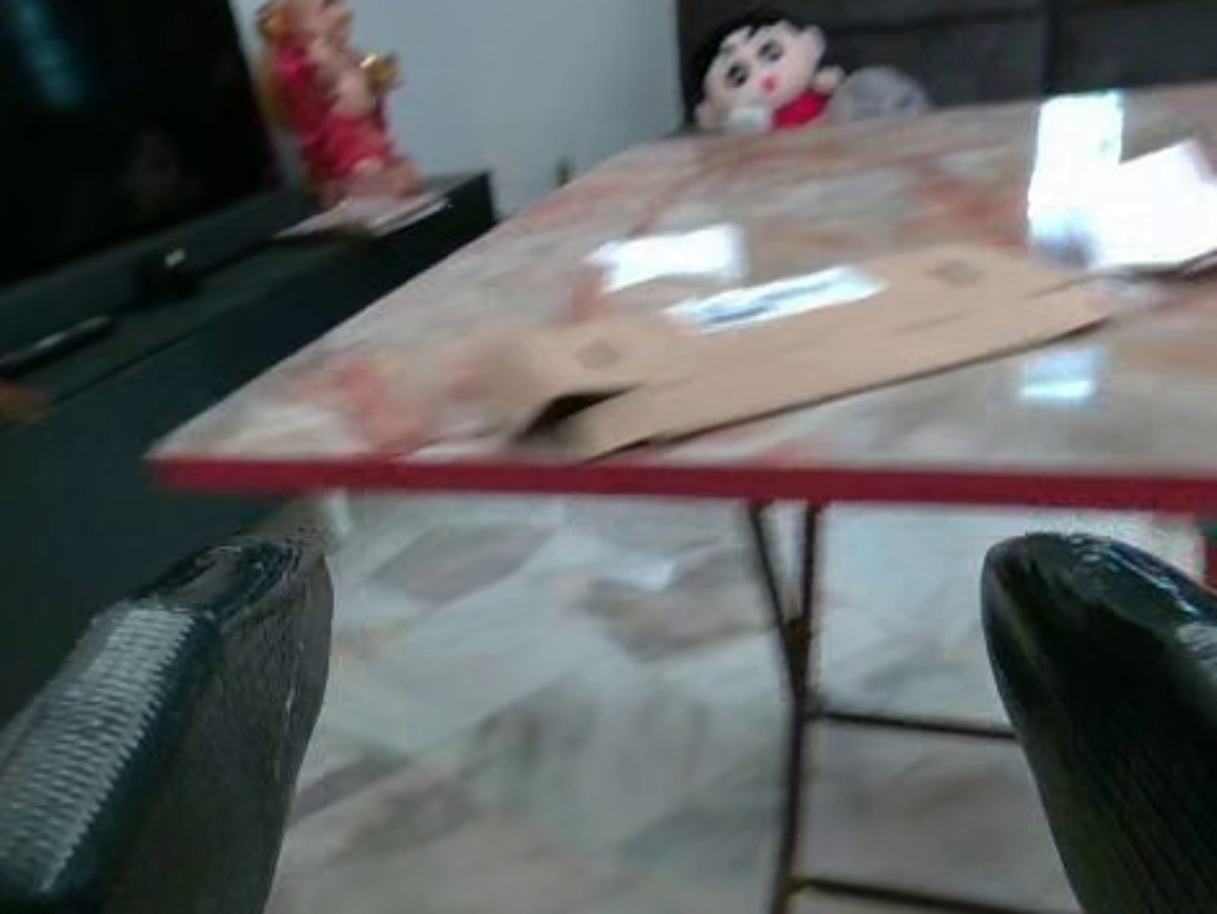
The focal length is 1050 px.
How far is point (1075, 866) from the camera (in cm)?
8.4
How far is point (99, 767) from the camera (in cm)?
6.0
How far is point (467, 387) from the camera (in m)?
0.53
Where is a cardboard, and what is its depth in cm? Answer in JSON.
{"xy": [620, 379], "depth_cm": 46.3}
